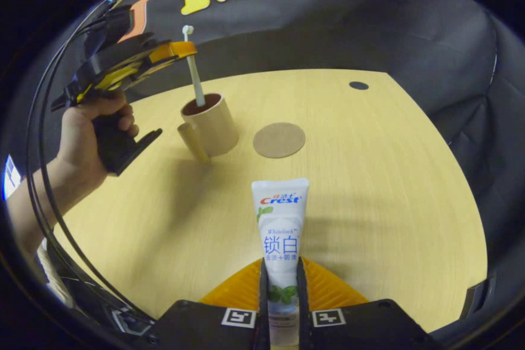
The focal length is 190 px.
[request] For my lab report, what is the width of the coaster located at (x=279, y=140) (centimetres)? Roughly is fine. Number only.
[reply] 9
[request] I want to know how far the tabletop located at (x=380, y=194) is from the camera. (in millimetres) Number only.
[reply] 251
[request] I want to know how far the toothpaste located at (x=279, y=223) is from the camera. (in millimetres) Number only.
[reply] 136
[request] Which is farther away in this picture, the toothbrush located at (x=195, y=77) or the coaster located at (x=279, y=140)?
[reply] coaster
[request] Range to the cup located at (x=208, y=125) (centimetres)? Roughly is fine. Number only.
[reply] 28
